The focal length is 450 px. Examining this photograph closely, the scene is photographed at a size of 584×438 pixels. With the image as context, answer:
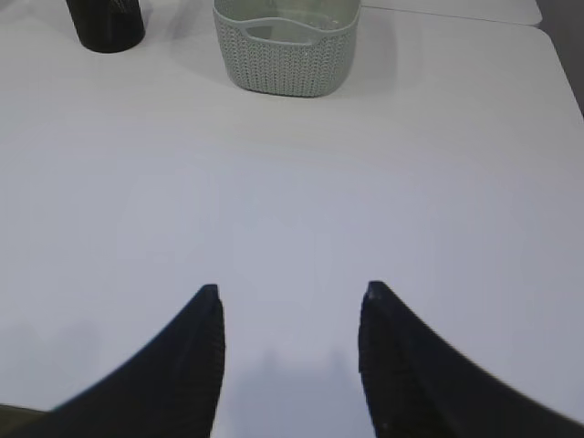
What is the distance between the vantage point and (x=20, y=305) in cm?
33.7

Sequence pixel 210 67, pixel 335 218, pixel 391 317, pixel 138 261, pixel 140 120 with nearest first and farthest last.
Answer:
pixel 391 317
pixel 138 261
pixel 335 218
pixel 140 120
pixel 210 67

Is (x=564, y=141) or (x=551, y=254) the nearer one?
(x=551, y=254)

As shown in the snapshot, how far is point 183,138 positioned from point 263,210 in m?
0.123

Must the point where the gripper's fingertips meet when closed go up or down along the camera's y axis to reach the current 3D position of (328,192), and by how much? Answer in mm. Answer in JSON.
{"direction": "up", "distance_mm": 35}

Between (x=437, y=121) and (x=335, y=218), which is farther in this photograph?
(x=437, y=121)

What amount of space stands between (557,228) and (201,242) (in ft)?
1.054

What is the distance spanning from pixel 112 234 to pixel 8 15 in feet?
1.305

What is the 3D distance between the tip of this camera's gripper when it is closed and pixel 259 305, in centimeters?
23.4

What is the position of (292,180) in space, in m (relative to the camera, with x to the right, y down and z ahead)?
(-0.001, -0.021, 0.430)

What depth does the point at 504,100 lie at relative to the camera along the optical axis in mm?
522

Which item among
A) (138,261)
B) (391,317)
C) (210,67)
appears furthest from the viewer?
(210,67)

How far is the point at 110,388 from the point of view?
72 millimetres

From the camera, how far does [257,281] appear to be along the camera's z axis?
0.360 metres

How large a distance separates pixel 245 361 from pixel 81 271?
0.496ft

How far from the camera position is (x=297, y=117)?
488 mm

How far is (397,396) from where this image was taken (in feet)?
0.290

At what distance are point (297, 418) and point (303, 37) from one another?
1.153 feet

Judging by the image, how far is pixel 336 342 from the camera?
333mm

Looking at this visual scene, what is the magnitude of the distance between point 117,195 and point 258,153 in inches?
5.44

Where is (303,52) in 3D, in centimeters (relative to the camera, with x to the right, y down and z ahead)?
(0.9, -15.1, 45.1)

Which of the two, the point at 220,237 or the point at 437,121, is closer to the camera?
the point at 220,237

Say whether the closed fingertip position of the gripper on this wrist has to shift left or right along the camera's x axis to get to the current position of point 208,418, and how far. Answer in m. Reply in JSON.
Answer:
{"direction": "left", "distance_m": 0.018}

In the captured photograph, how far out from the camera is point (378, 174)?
0.441 meters

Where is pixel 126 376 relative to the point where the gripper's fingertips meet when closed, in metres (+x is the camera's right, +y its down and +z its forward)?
(-0.027, 0.004, -0.046)

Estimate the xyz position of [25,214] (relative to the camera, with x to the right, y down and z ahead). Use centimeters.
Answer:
(-23.1, 1.1, 38.8)

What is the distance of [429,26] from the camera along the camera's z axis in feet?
2.014
